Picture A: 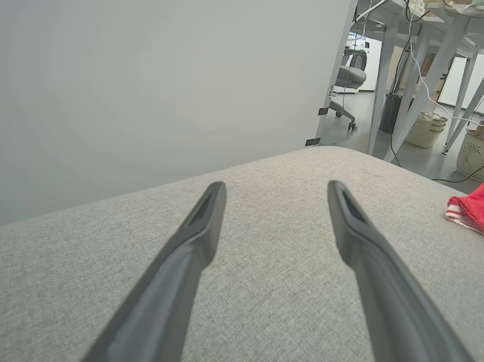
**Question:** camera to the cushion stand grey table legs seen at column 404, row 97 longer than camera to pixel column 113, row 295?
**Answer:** Yes

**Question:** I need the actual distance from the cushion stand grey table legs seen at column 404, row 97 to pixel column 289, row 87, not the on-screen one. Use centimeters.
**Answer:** 81.5

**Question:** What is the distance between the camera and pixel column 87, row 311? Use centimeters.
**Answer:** 15.7

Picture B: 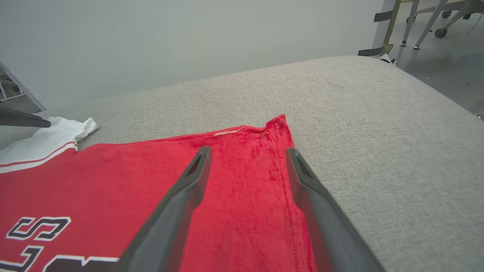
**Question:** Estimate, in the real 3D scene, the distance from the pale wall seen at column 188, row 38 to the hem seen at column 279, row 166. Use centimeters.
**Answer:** 48.0

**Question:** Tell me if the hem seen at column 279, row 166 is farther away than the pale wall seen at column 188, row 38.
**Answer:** No

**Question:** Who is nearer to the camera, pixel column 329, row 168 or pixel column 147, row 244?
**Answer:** pixel column 147, row 244

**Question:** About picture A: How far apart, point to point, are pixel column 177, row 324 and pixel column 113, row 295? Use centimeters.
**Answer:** 12.5

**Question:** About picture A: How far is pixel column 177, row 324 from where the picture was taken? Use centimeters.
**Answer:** 6.7

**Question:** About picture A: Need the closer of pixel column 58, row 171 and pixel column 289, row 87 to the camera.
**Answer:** pixel column 58, row 171

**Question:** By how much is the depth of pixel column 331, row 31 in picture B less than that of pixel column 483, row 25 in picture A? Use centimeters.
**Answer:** 20.2

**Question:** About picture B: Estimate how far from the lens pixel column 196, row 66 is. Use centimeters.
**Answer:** 56.5

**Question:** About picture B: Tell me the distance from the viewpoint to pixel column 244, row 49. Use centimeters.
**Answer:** 53.3

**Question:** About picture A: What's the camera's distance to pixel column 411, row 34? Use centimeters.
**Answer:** 103.9

